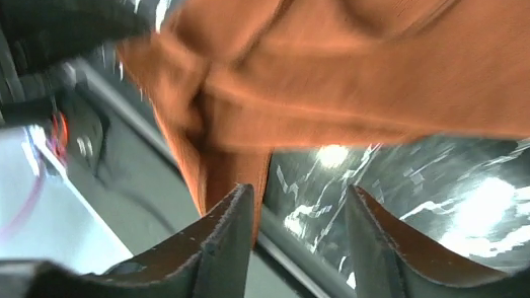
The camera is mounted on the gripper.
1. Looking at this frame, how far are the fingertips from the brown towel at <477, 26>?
~0.121 meters
